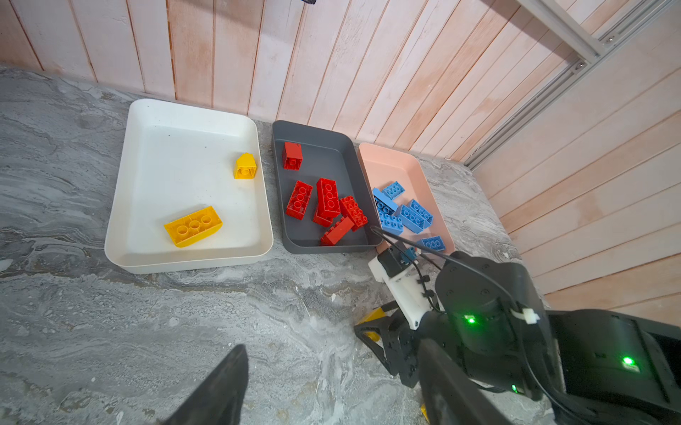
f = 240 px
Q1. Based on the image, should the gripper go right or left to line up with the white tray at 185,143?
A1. left

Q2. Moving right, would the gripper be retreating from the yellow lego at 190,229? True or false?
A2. true

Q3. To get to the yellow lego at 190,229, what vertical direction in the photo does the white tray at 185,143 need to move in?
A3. down

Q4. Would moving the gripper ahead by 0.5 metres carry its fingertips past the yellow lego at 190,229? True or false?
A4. true

